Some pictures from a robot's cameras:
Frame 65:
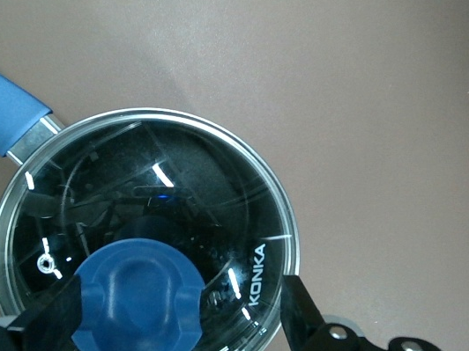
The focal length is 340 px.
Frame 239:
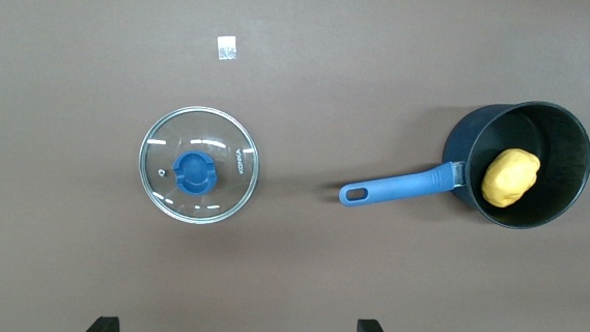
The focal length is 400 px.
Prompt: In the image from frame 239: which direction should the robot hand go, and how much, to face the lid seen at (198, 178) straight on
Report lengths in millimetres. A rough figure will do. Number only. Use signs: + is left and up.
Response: (80, 24)

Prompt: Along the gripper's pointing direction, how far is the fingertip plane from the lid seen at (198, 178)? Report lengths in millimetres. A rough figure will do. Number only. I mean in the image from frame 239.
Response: 377

